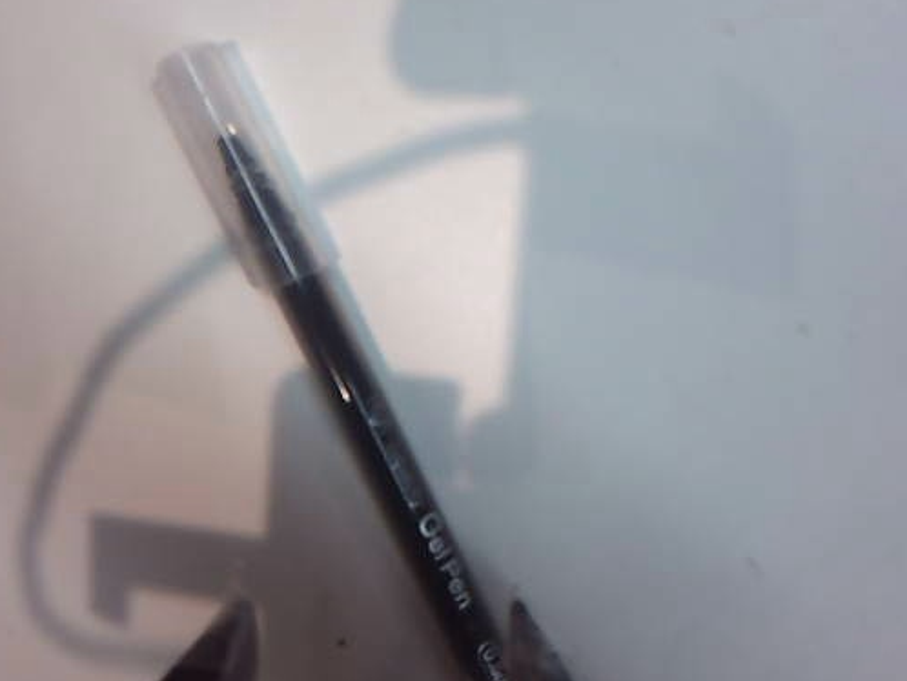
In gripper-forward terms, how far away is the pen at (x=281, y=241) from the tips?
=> 4.6 cm
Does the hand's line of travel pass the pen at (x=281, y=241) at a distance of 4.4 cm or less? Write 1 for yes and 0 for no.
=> 1
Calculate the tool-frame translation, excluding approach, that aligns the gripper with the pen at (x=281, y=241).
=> left: 1.8 cm, then up: 2.4 cm
